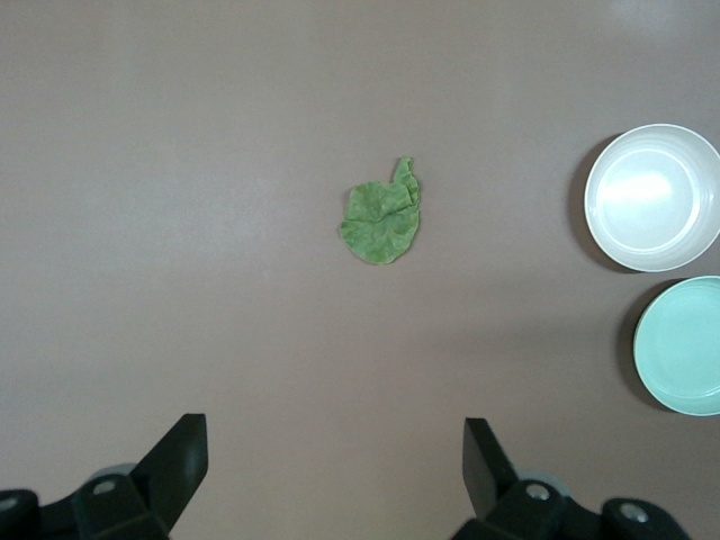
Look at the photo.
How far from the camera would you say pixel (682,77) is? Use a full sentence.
Pixel (682,77) sits 23.3 in from the camera.
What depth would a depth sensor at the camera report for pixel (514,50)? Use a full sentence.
In camera coordinates, pixel (514,50) has a depth of 23.2 in.
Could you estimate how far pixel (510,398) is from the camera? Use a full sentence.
The image puts pixel (510,398) at a depth of 24.6 in.
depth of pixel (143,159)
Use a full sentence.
Along the camera's viewing axis, pixel (143,159) is 23.6 in out.
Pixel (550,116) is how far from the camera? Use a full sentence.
Judging by eye, pixel (550,116) is 23.5 in from the camera.
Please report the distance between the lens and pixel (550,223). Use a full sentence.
The camera is separated from pixel (550,223) by 23.9 in.
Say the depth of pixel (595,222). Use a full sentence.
Relative to the camera, pixel (595,222) sits at a depth of 23.2 in.
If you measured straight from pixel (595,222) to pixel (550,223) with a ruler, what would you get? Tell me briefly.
Straight-line distance, pixel (595,222) to pixel (550,223): 2.3 in.
